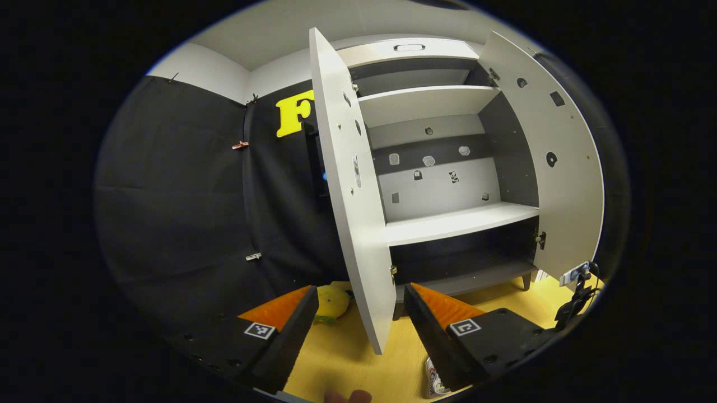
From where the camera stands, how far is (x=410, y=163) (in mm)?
657

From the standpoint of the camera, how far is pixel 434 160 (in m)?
0.63

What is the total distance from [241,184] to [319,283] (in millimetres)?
810

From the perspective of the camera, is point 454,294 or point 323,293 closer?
point 454,294

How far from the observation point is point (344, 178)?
0.21m

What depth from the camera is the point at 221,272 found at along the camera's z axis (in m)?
0.63

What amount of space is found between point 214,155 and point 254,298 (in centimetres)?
93.2

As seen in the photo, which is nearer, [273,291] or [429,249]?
[429,249]

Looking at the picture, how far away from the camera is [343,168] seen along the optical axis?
0.684 feet

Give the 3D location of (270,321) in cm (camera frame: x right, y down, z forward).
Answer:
(-5.4, 8.4, 7.9)

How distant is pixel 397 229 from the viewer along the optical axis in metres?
0.54

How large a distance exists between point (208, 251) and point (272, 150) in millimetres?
728

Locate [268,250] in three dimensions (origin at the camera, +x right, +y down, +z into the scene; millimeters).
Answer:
(-537, 323, 958)

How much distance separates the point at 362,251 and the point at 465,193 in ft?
1.93

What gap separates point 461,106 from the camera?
49.0 centimetres

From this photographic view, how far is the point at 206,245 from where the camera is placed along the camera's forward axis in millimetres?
602

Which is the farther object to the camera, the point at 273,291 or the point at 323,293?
the point at 273,291
